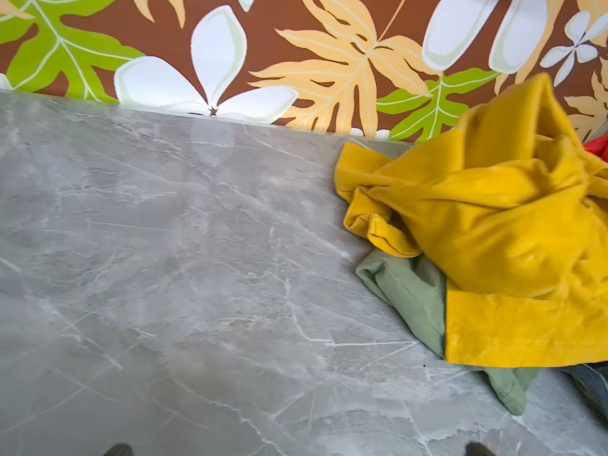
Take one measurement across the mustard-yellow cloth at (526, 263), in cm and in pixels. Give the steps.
Physical span ≈ 21.4 cm
Edge pixels: (471, 110), (563, 365)
Apparent span = √((563 - 471)² + (365 - 110)²) = 271 px
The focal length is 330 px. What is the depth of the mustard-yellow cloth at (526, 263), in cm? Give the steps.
Depth = focal length × physical span / apparent span = 330 × 21.4 / 271 = 26.1 cm
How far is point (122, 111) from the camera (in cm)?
37.9
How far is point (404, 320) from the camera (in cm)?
29.6
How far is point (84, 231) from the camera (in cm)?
27.6
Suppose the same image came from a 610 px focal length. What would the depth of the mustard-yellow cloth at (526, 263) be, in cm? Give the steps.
Depth = focal length × physical span / apparent span = 610 × 21.4 / 271 = 48.2 cm
